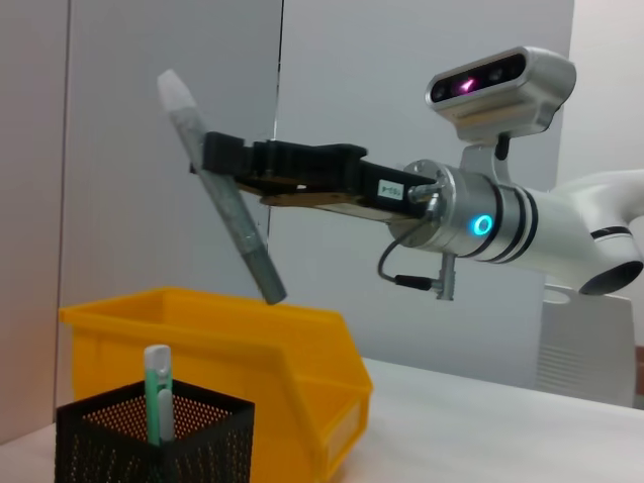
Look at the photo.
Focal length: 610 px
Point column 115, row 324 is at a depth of 0.454 meters.
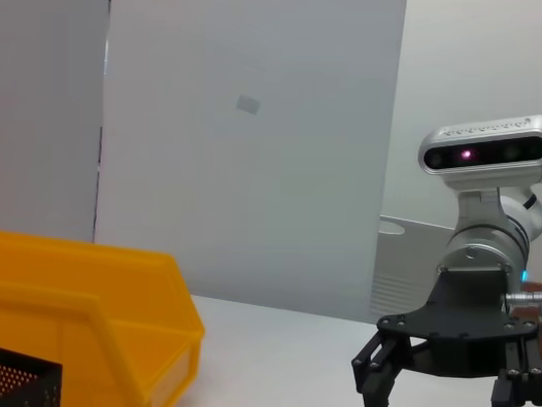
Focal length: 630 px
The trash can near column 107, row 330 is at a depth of 0.390 meters.
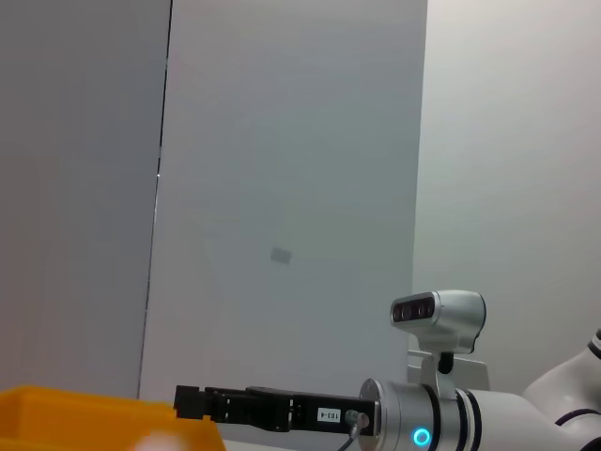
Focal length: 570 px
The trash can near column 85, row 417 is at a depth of 0.511 meters.
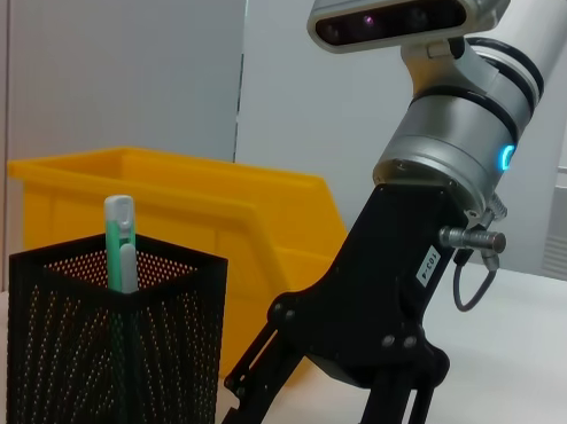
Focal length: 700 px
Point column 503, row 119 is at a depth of 0.330 meters.
